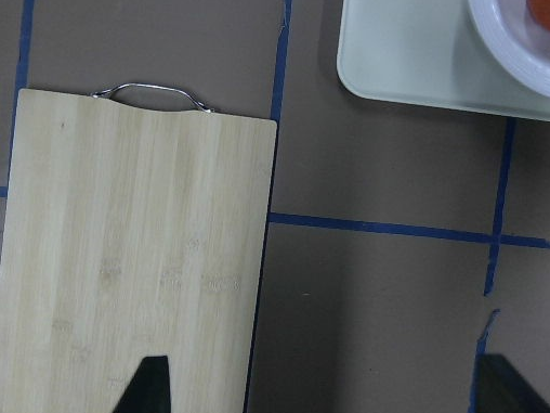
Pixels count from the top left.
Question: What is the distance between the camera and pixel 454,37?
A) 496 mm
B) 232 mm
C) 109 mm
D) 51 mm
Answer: A)

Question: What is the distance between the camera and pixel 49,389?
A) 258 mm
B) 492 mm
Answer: B)

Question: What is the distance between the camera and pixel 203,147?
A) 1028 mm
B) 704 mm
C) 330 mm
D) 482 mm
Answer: D)

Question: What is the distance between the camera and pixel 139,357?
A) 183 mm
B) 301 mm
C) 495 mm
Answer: C)

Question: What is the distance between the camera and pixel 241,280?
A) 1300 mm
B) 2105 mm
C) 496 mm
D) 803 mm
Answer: C)

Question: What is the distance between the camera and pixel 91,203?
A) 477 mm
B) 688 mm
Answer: A)

